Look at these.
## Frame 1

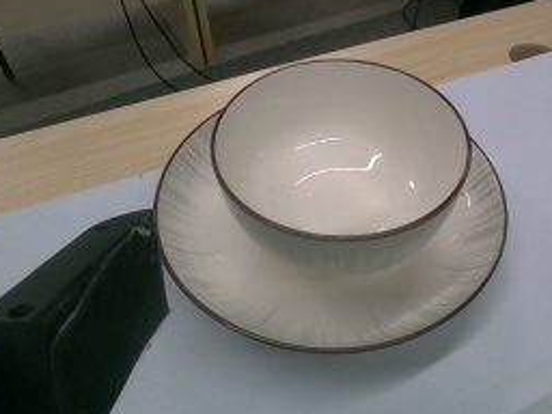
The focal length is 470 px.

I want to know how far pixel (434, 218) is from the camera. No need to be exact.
18 centimeters
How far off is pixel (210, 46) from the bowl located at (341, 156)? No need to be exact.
126 centimeters
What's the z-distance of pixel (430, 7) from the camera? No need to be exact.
158 centimeters
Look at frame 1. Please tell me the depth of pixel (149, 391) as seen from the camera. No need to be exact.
21 centimeters
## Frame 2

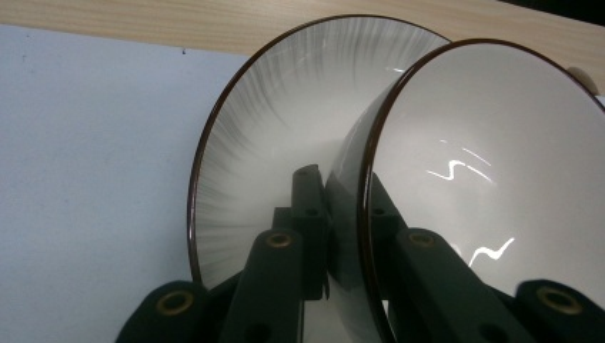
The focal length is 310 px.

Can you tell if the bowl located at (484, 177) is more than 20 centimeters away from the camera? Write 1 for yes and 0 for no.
0
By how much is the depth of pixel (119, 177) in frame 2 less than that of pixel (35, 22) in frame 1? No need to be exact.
110 centimeters
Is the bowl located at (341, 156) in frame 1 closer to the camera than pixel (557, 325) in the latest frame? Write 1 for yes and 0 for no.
0
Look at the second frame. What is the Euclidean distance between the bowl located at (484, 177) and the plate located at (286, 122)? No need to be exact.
9 centimeters
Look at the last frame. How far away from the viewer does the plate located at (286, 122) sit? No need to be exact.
13 centimeters
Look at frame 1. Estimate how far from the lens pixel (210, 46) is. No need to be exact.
141 centimeters
